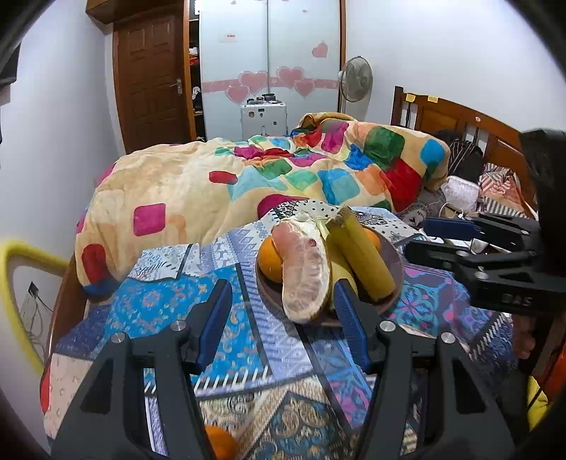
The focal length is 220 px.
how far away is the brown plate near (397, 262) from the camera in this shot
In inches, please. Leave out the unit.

10.4

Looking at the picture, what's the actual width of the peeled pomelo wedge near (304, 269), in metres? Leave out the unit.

0.049

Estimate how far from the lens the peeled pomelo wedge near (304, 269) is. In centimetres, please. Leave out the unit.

21.2

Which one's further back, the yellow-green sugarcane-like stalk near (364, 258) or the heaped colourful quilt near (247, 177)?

heaped colourful quilt

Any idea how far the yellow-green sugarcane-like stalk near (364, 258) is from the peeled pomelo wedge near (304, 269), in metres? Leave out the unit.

0.065

